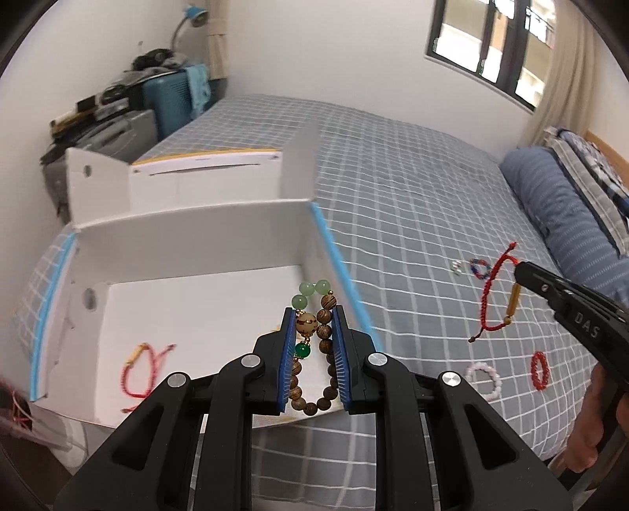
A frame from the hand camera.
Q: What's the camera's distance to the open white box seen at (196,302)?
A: 30.4 centimeters, roughly.
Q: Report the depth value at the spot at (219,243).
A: Its depth is about 30.0 centimeters.
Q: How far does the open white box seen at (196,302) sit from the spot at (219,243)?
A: The distance is about 8.9 centimeters.
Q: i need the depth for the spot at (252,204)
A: It's 27.4 centimeters away.
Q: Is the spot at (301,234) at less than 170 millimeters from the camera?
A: nope
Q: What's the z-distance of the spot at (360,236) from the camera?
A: About 44.5 centimeters.
